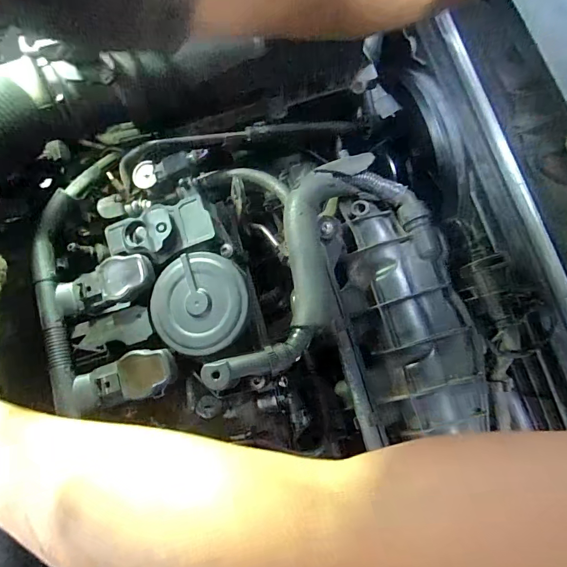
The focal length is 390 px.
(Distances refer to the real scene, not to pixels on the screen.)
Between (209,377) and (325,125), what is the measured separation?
1.004ft

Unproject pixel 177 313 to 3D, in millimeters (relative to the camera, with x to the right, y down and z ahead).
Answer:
(-94, 27, 340)

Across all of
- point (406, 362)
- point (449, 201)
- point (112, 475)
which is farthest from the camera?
point (449, 201)

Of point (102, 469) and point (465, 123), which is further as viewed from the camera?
point (465, 123)

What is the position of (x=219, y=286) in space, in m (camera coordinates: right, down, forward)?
(-0.057, 0.003, 0.339)

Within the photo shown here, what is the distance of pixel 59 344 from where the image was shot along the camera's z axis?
0.344m

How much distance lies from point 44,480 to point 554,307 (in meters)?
0.553

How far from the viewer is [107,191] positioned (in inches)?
15.99

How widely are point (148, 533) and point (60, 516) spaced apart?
0.160 feet

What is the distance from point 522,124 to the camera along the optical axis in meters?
0.468

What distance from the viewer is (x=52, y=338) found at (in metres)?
0.342

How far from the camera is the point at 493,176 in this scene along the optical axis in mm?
523

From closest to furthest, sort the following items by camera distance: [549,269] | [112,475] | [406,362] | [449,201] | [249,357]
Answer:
[112,475] → [249,357] → [406,362] → [549,269] → [449,201]

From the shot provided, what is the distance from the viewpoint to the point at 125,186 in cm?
38.4

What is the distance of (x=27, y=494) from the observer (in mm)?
183

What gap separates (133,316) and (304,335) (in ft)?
0.518

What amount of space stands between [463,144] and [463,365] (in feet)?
1.074

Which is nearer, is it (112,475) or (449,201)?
(112,475)

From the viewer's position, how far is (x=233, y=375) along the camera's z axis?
0.325 metres

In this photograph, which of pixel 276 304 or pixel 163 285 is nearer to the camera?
pixel 163 285

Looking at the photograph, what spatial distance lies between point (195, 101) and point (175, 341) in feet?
0.875

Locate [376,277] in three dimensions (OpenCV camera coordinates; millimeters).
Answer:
(93, -6, 388)

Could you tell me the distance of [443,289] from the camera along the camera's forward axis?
369 millimetres
